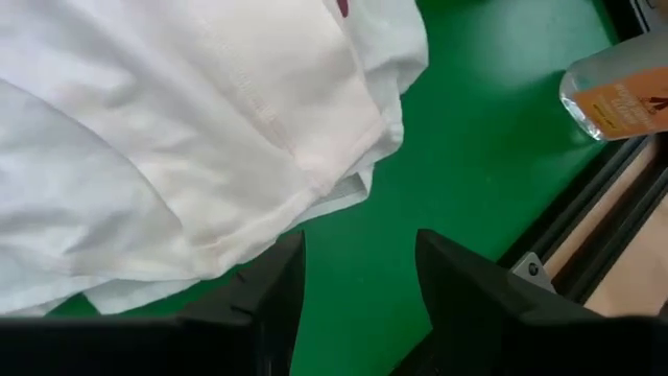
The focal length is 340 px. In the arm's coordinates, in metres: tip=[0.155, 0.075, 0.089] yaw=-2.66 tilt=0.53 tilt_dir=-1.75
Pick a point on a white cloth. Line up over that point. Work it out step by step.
White cloth: pixel (210, 92)
Spot straight below the gripper: (293, 227)
Gap right in the image: about -0.048 m
Gap up in the image: about 0.055 m
Image right, in the arm's axes = (cos(yaw), sin(yaw)) = (cos(-2.66), sin(-2.66)) = (-0.886, -0.463)
Image up, in the arm's axes = (-sin(yaw), cos(yaw)) = (0.463, -0.886)
Move = gap right * image right + gap up * image up = -0.048 * (-0.886, -0.463) + 0.055 * (0.463, -0.886) = (0.068, -0.027) m
New position = tip + move = (0.155, 0.075) + (0.068, -0.027) = (0.223, 0.048) m
Length of the move = sqrt(0.068^2 + (-0.027)^2) = 0.073 m
Already lined up (within 0.02 m)? 0.073 >= 0.02, so no
